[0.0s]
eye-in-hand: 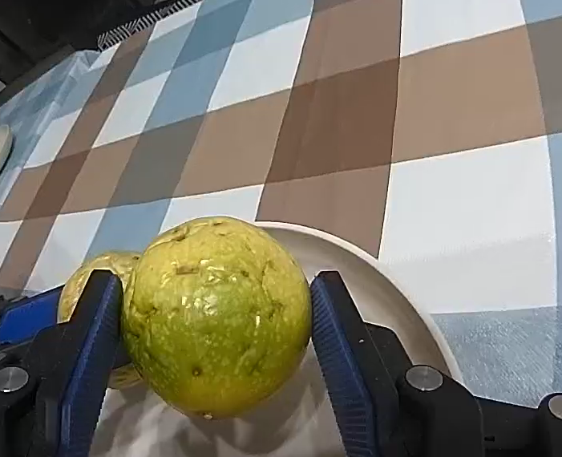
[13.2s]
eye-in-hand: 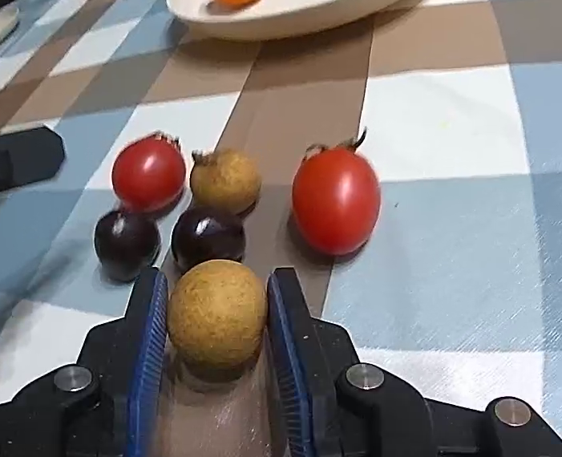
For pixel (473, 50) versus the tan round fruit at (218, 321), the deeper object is pixel (473, 50).
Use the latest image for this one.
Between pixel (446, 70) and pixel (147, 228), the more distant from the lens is pixel (446, 70).
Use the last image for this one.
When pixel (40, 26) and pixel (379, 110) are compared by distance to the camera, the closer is pixel (379, 110).
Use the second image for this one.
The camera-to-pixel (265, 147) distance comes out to 8.3 inches.
